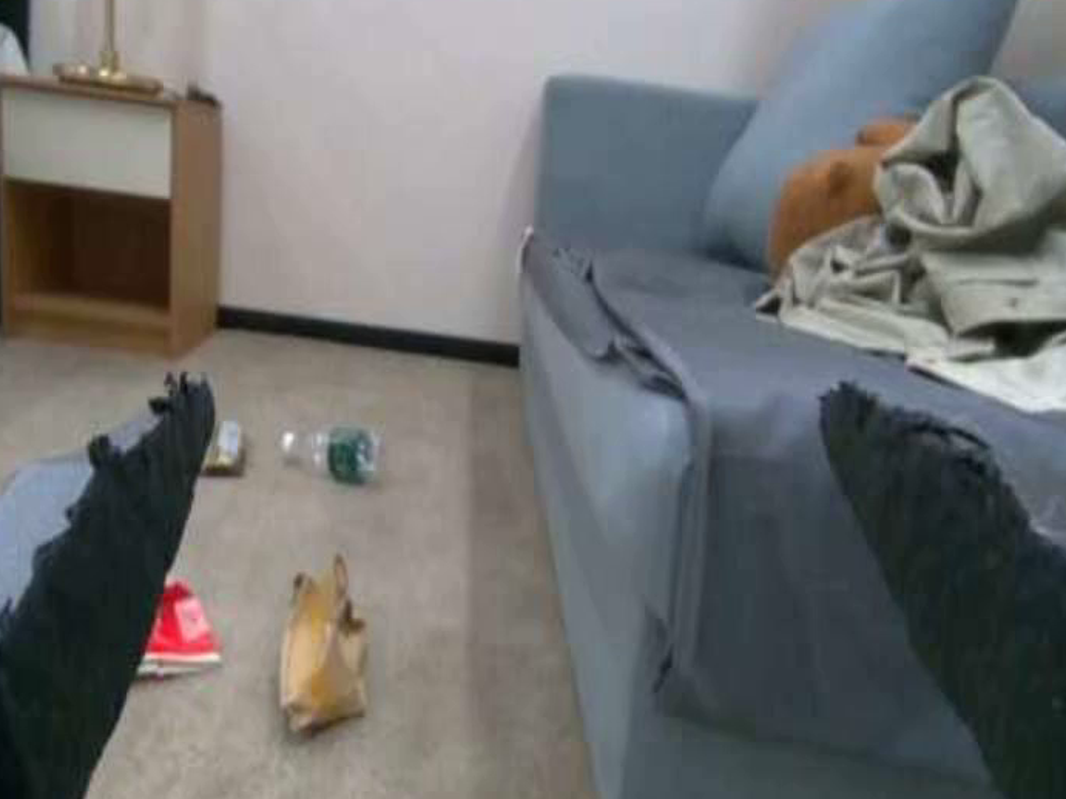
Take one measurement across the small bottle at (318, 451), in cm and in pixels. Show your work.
Actual size ~ 16.9 cm
Edge pixels: (282, 447), (377, 458)
Size in the image = sqrt((377 - 282)**2 + (458 - 447)**2) = 96 px
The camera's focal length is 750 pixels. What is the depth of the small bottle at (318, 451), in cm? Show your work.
Depth = focal length * actual size / size in the image = 750 * 16.9 / 96 = 132.0 cm
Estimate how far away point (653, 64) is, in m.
1.93
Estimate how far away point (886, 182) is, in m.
0.91
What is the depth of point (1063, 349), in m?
0.72
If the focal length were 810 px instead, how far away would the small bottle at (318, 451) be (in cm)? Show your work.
Depth = focal length * actual size / size in the image = 810 * 16.9 / 96 = 142.6 cm
